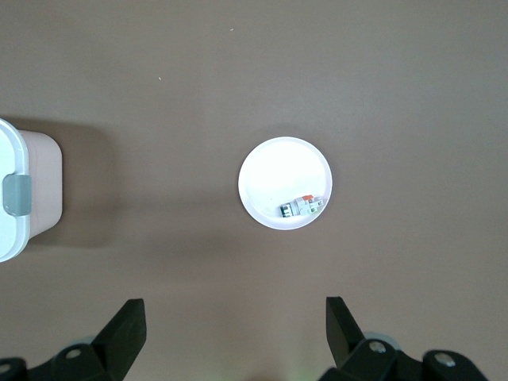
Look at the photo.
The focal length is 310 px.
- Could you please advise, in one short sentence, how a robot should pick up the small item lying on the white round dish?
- Grip it gently by its sides, without pressing down on the dish.
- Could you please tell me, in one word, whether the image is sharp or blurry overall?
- Sharp
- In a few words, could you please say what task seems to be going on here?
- Probably picking up or placing a small item
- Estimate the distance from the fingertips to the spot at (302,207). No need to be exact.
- 450 mm.
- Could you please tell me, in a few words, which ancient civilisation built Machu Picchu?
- The Inca civilisation
